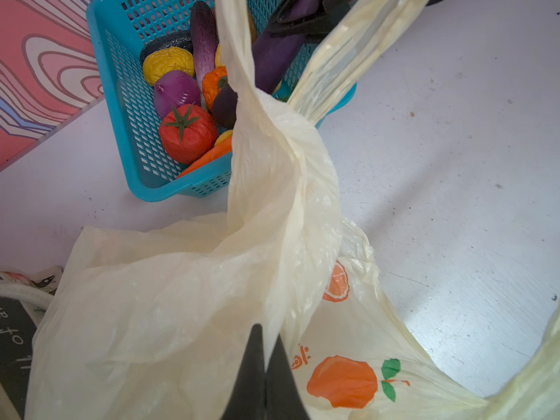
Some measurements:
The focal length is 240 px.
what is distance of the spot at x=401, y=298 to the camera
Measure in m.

0.284m

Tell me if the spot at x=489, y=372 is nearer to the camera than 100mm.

no

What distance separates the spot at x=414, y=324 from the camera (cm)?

27.5cm

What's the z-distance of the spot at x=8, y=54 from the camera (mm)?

325mm

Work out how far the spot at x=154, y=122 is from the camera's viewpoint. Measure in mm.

337mm

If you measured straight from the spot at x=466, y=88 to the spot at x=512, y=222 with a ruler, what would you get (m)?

0.187m

